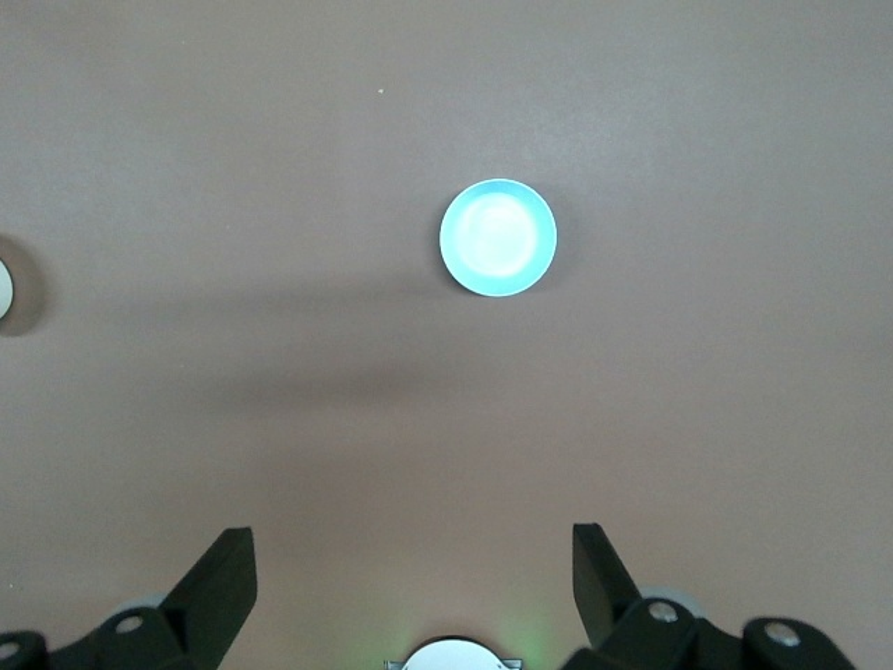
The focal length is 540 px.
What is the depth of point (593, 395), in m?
0.634
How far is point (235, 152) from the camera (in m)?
0.581
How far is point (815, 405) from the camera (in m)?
0.629
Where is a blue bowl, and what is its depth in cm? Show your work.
Position in the image: (497, 229)
Opposite edges: (456, 279), (539, 196)
Apparent size = sqrt((539 - 456)^2 + (279 - 196)^2) = 117 px
Actual size: about 12.2 cm
Depth = focal length * actual size / apparent size = 540 * 12.2 / 117 = 56.3 cm
